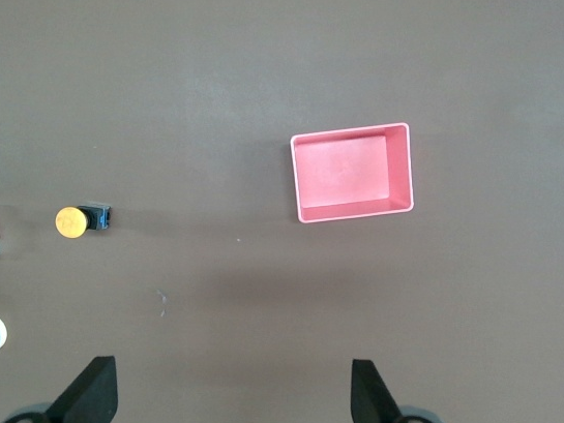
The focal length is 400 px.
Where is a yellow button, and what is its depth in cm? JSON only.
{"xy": [71, 219], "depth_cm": 49.5}
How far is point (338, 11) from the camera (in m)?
0.525
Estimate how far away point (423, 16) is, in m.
0.526
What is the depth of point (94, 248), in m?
0.580
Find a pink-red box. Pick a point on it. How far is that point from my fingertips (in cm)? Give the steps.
Where the fingertips would meet: at (238, 369), depth ~ 16.4 cm
Pink-red box: at (355, 211), depth ~ 52.2 cm
Ahead = object depth - fingertip depth = 52.2 - 16.4 = 35.8 cm
Right of the fingertips ~ 12.9 cm
Down from the fingertips ~ -7.6 cm
Total distance = sqrt(ahead**2 + right**2 + down**2) = sqrt(35.8**2 + 12.9**2 + (-7.6)**2) = 38.8 cm
